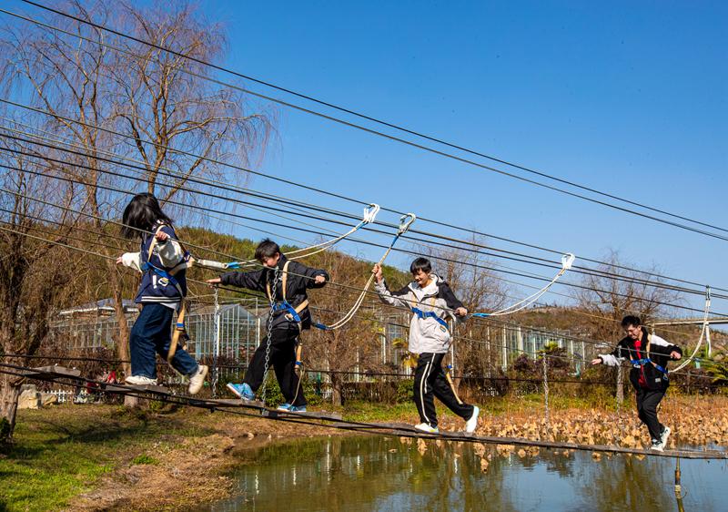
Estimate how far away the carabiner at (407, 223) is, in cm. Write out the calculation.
Edges: (413, 213), (397, 234)
Physical size: about 26.7 cm
Size in pixels = sqrt((413 - 397)^2 + (234 - 213)^2) = 26 px
Focal length: about 670 px
Distance from the camera = focal length * physical size / size in pixels = 670 * 26.7 / 26 = 688.0 cm
